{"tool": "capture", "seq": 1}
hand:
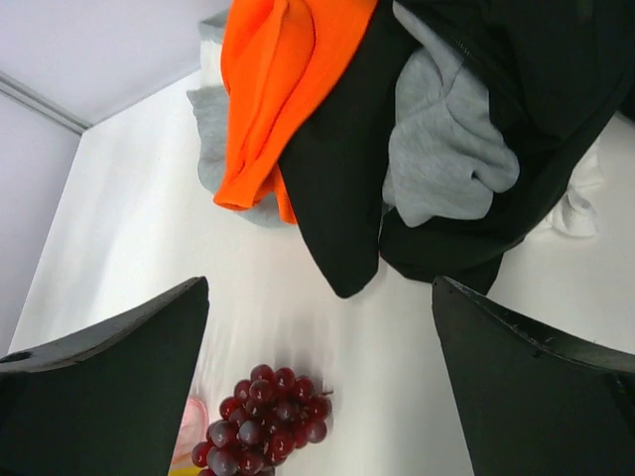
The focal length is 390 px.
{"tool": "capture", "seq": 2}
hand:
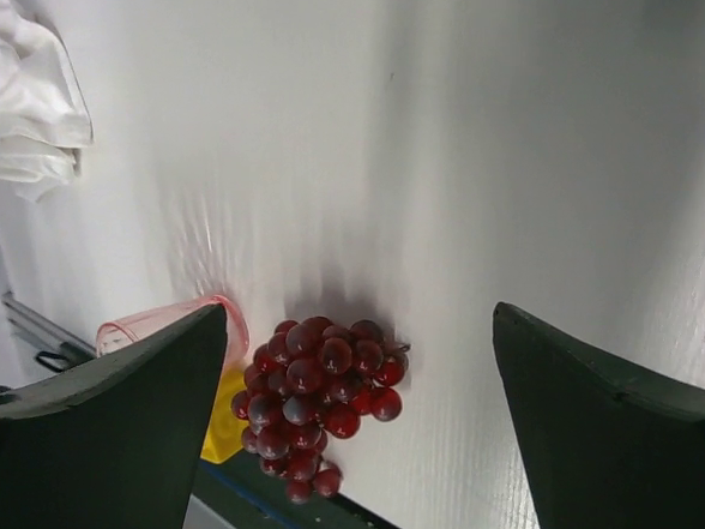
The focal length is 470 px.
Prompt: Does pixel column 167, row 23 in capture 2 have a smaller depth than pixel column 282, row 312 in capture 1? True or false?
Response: true

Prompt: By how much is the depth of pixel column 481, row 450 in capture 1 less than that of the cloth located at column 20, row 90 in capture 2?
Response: 13.3 inches

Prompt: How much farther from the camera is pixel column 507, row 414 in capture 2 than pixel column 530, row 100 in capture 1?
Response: 3.3 inches

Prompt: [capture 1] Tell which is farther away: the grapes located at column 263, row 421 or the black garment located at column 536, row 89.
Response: the grapes

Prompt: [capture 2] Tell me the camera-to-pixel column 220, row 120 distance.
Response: around 13.5 inches

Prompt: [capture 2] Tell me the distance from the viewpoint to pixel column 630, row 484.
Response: around 2.9 inches

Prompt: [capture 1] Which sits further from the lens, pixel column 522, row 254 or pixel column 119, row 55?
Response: pixel column 119, row 55

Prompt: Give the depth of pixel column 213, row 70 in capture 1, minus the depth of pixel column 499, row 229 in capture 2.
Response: 10.4 inches

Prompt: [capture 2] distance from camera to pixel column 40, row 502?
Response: around 2.7 inches

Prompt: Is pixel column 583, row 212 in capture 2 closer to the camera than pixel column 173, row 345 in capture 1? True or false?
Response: false

